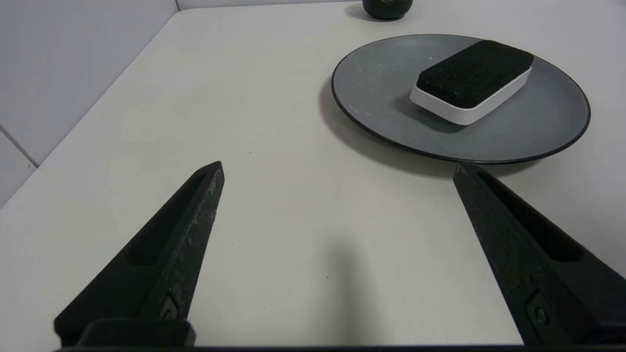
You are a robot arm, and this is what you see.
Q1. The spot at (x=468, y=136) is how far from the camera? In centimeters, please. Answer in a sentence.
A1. That's 27 centimetres.

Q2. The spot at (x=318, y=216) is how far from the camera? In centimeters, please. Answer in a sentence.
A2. That's 23 centimetres.

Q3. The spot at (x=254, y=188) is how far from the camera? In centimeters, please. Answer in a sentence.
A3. That's 25 centimetres.

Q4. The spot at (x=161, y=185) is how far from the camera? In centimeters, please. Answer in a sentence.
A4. That's 26 centimetres.

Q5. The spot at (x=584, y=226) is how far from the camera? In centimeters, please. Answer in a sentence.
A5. That's 21 centimetres.

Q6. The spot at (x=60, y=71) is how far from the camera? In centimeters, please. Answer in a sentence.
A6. That's 30 centimetres.

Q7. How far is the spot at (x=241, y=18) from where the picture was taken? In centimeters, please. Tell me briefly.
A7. Looks like 51 centimetres.

